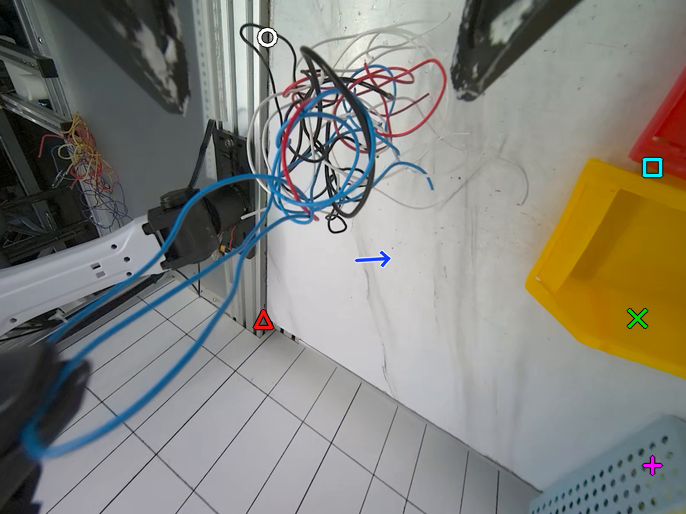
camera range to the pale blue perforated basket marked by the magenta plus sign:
286 millimetres
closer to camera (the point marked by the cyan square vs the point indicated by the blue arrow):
the point marked by the cyan square
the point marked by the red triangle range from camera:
606 millimetres
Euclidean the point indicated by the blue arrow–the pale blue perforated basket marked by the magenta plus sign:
318 millimetres
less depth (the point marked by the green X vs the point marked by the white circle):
the point marked by the green X
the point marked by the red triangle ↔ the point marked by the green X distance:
552 millimetres
